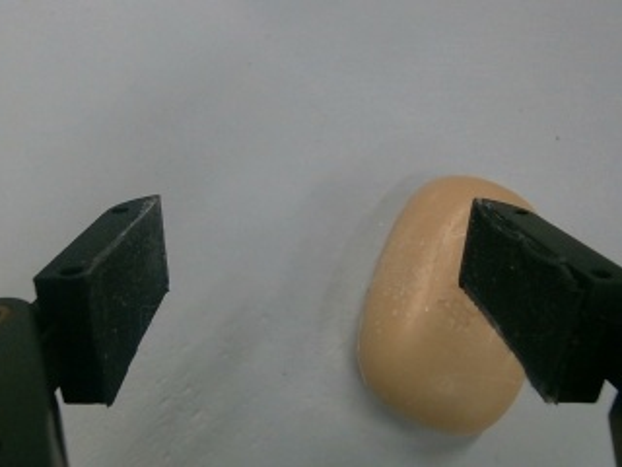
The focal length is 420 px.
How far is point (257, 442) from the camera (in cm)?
14.6
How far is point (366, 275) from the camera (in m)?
0.167
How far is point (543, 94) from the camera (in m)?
0.199
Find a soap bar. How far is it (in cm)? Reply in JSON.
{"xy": [440, 368], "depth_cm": 13.4}
